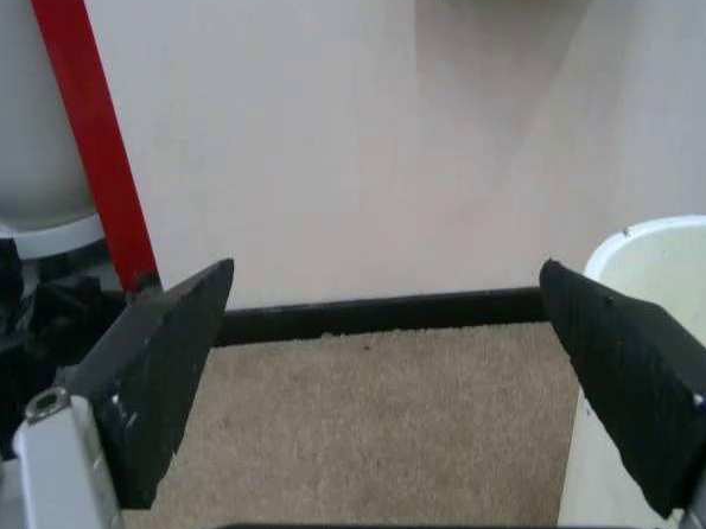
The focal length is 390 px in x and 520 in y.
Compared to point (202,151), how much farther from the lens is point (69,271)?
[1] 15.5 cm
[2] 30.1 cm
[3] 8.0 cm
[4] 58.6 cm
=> 2
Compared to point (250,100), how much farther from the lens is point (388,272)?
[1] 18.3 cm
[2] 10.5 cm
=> 2
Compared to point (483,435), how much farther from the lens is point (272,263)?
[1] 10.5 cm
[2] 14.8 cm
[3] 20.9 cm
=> 1
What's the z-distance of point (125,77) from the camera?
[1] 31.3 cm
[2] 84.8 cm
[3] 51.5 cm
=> 3
